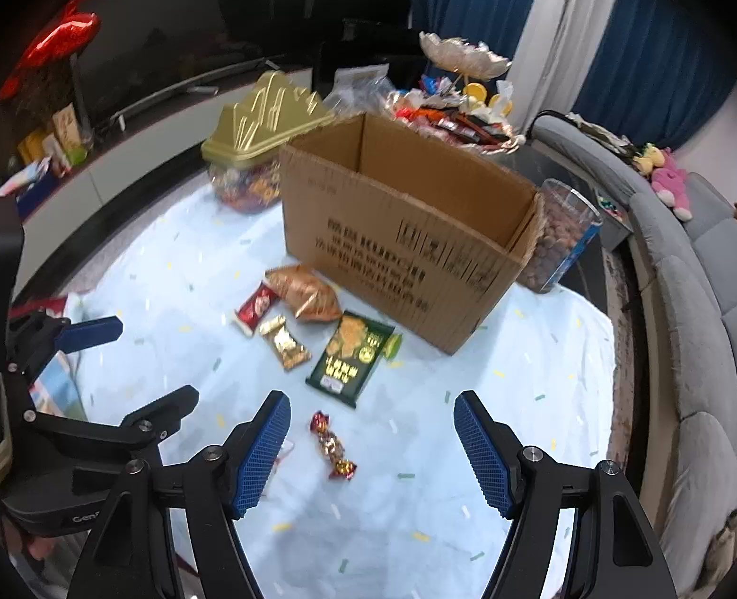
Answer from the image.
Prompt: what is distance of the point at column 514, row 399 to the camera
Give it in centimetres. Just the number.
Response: 27.9

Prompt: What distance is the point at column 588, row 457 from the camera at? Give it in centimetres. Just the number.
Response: 23.6

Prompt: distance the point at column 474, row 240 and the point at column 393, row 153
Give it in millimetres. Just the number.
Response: 207

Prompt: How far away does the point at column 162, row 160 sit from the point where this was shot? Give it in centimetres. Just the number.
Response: 92.0

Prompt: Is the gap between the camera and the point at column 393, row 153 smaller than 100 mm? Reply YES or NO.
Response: NO.

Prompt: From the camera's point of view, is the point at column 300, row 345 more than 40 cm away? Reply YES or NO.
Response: NO.

